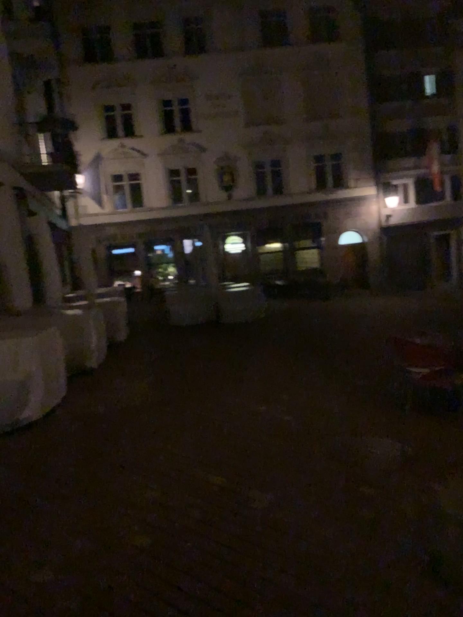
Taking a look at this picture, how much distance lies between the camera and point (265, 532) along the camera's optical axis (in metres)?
3.06

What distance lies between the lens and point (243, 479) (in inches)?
150

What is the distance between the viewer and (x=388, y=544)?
2877 millimetres

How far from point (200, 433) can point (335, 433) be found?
1.23m

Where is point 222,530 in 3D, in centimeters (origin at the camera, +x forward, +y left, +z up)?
(310, 5, -137)

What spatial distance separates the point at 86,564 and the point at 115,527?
387 mm

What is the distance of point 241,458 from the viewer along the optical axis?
13.8 feet

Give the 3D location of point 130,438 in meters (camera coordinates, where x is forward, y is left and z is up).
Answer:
(4.70, 0.91, -1.25)

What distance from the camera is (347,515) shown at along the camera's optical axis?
10.6 ft

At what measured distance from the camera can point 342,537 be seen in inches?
117

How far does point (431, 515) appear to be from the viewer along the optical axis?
121 inches

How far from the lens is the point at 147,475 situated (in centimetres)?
392

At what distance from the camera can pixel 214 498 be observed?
3.51m

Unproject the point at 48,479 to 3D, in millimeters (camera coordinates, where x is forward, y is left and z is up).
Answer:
(3887, 1369, -1337)
